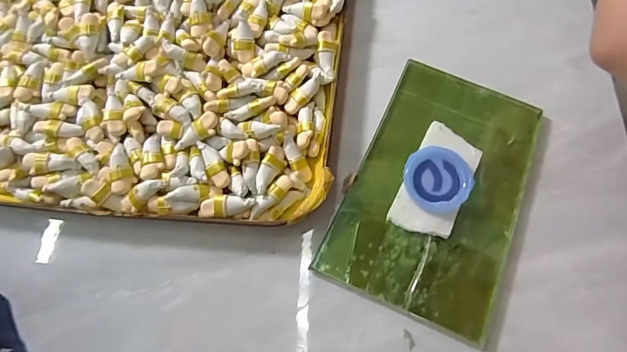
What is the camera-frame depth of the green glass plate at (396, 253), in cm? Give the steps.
Edges: (496, 91), (396, 310)
True size parallel to the image plane ≈ 10.0 cm
Apparent size = √((496 - 396)² + (310 - 91)²) = 241 px
Focal length ≈ 410 px
Distance = focal length × true size / apparent size = 410 × 10.0 / 241 = 17.0 cm
